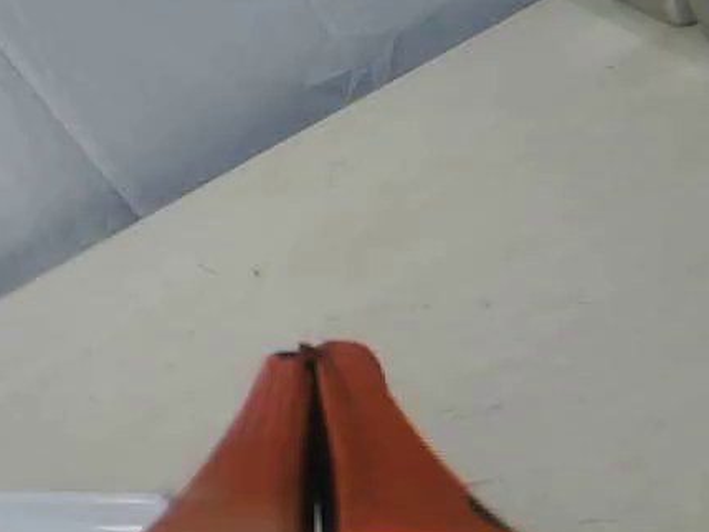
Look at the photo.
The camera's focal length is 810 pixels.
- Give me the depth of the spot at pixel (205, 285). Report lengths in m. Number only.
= 0.556
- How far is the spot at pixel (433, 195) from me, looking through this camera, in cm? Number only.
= 50.5
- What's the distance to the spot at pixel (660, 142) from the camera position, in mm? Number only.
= 442
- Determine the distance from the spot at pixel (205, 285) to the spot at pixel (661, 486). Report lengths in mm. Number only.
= 335
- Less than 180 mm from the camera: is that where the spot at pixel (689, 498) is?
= no
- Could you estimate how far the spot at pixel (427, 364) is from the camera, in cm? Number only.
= 40.0
